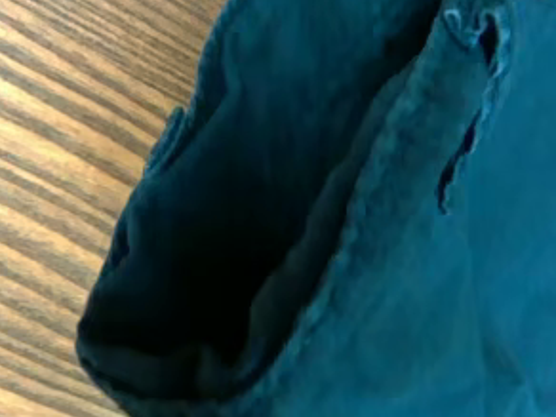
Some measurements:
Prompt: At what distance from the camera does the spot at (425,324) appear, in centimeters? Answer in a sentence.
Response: Along the camera's viewing axis, the spot at (425,324) is 19.2 centimeters out.

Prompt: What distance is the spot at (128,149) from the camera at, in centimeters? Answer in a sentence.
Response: In camera coordinates, the spot at (128,149) has a depth of 15.1 centimeters.

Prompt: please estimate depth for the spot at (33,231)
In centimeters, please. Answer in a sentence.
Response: The distance from the camera to the spot at (33,231) is 15.0 centimeters.

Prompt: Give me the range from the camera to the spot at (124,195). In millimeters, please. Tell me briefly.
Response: The depth of the spot at (124,195) is 155 millimeters.

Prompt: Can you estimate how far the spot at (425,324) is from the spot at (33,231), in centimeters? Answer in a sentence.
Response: In the real scene, the spot at (33,231) and the spot at (425,324) are separated by 11.8 centimeters, point to point.

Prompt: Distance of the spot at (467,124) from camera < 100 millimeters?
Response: No.

